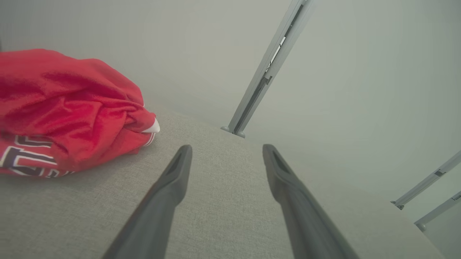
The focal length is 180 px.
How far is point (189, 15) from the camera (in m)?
0.559
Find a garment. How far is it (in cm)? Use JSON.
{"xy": [77, 121], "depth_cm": 17.0}
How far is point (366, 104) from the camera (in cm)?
68.6
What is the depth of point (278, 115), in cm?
73.3
